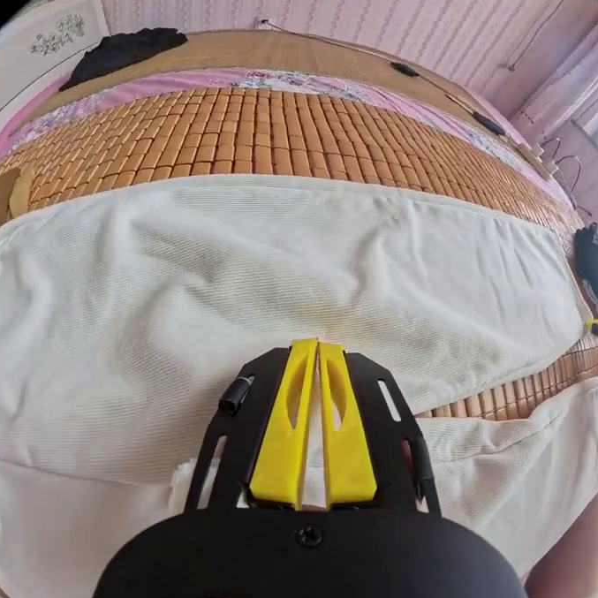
### Along the viewing direction, how far away is pixel (216, 259)?
Options: 37mm | 64mm | 191mm | 110mm
191mm

### Along the viewing direction, how far away is pixel (227, 213)?
Options: 342mm | 532mm | 829mm | 219mm
219mm

### Along the viewing direction, how far away is pixel (132, 267)?
Options: 275mm | 176mm | 429mm
176mm

### Along the viewing direction, how far away is pixel (333, 563)?
Options: 32mm | 59mm | 17mm
32mm

### Along the viewing direction, how far away is pixel (155, 321)?
Options: 159mm | 48mm | 107mm | 71mm
159mm

### Along the viewing direction, how far away is pixel (243, 261)?
Options: 192mm | 92mm | 133mm
192mm

